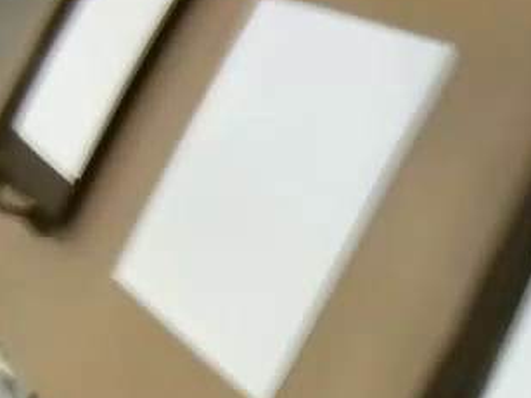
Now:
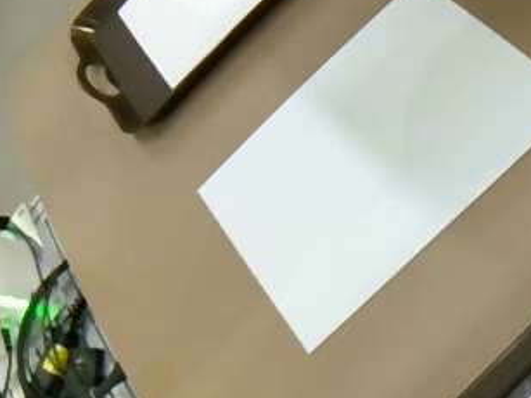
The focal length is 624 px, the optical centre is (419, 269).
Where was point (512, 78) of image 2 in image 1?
[380, 55]
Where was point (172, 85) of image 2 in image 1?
[71, 179]
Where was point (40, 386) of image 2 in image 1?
out of view
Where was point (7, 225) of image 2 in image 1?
out of view
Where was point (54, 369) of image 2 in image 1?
out of view
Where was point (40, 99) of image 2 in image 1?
out of view
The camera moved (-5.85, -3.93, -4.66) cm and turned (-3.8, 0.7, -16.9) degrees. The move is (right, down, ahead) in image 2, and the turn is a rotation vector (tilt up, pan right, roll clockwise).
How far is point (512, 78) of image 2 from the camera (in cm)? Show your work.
In image 1: (380, 55)
Lens distortion: too large to triangulate
Depth by eye ≈ 49.3 cm
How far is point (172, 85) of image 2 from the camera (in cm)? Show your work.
In image 1: (71, 179)
Lens distortion: too large to triangulate
Depth by eye ≈ 62.2 cm
